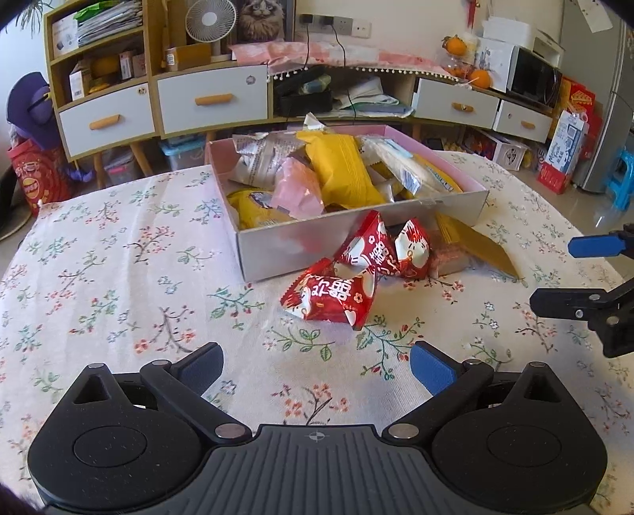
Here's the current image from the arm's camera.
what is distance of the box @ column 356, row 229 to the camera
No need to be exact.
It's roughly 216 mm from the lens.
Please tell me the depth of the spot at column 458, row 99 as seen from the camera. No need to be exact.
Approximately 955 mm.
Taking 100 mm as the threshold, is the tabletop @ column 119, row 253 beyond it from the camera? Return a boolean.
True
